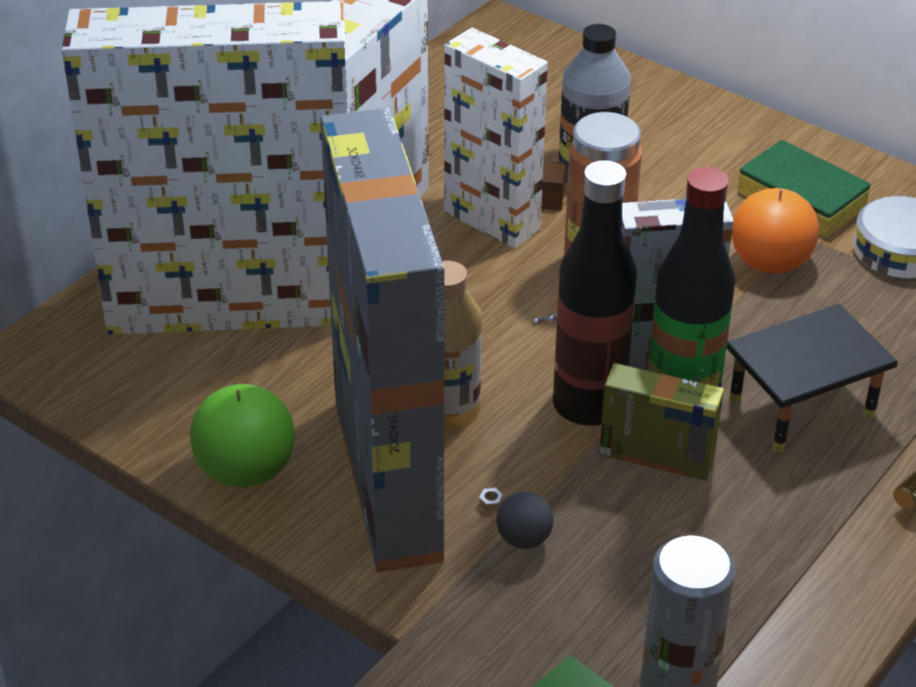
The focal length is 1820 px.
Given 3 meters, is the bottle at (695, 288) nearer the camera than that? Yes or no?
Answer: Yes.
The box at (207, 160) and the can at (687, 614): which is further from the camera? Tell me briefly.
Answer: The farther one is the box.
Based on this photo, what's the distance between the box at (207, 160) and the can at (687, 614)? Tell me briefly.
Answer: Around 0.54 meters, point to point.
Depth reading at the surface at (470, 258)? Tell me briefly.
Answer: I'd say 1.65 meters.
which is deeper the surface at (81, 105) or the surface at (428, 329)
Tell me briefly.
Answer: The surface at (81, 105) lies farther out.
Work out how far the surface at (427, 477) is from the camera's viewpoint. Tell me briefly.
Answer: Maybe 1.31 meters.
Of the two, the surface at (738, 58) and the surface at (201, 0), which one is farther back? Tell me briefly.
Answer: The surface at (738, 58).
